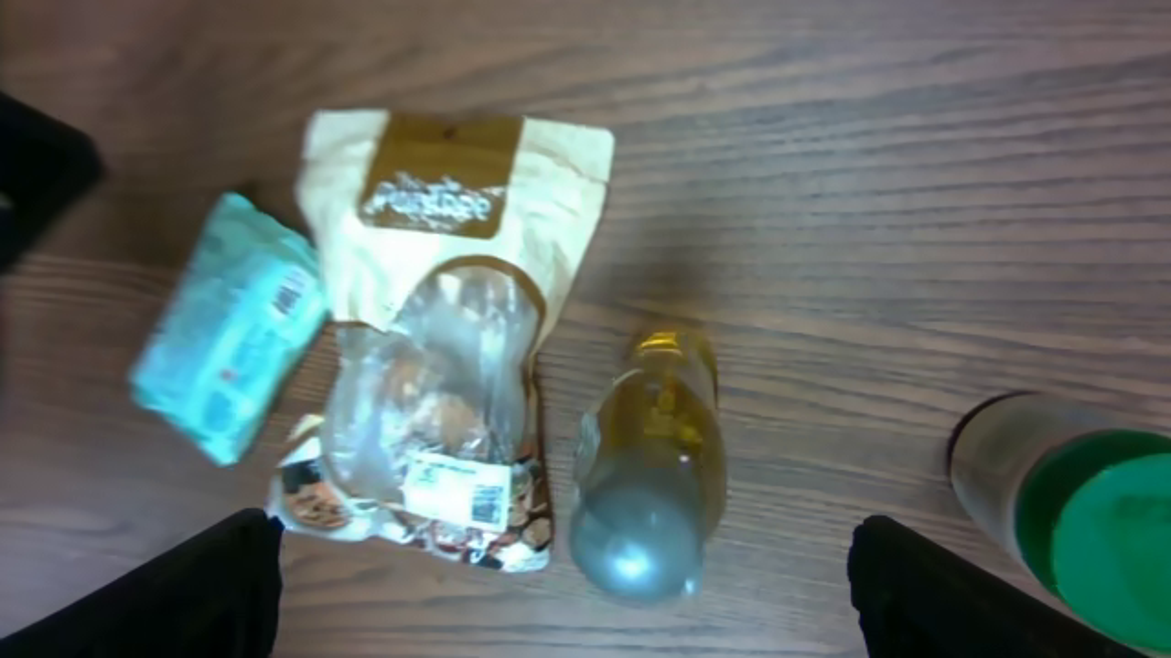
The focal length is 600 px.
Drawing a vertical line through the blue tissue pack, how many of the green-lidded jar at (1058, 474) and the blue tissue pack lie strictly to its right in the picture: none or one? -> one
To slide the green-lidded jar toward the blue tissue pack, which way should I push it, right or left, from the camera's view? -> left
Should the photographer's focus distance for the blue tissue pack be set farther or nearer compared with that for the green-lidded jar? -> farther
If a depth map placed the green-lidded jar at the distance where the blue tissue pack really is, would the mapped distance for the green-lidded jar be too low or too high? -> too high
